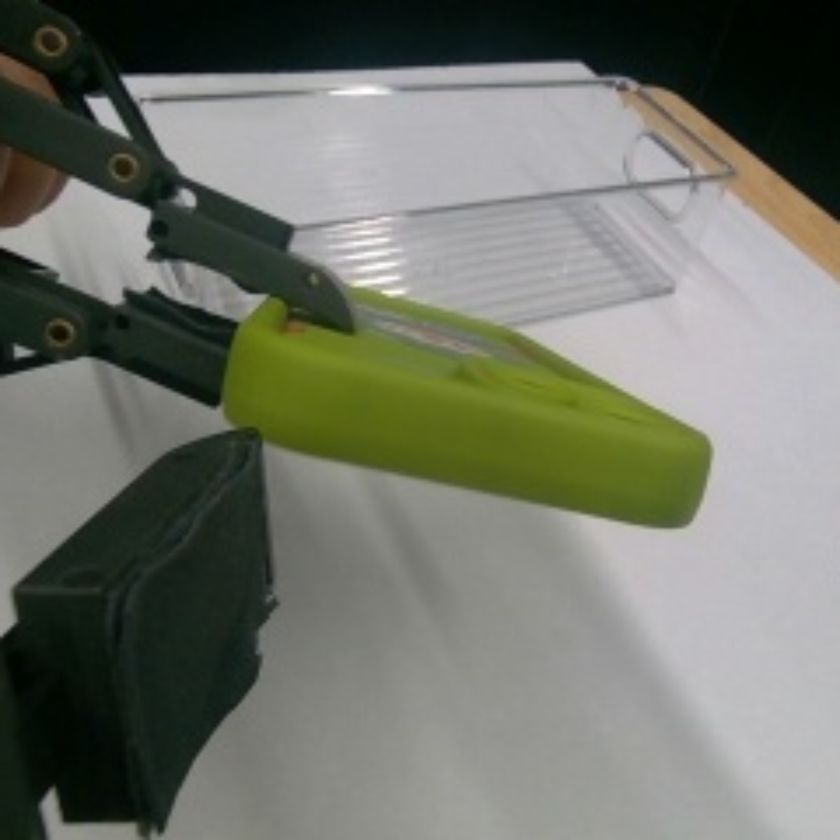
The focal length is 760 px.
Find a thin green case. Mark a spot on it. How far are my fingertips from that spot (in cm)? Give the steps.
Where the fingertips would meet: pixel (556, 464), depth ≈ 11.2 cm
Thin green case: pixel (428, 393), depth ≈ 10.2 cm
Ahead = object depth - fingertip depth = 10.2 - 11.2 = -1.0 cm
Right of the fingertips ≈ -1.8 cm
Down from the fingertips ≈ -1.0 cm
Straight-line distance = sqrt(ahead^2 + right^2 + down^2) = sqrt((-1.0)^2 + (-1.8)^2 + (-1.0)^2) = 2.3 cm
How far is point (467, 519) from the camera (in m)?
0.28
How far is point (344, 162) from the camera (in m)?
0.43
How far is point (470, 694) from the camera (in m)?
0.24
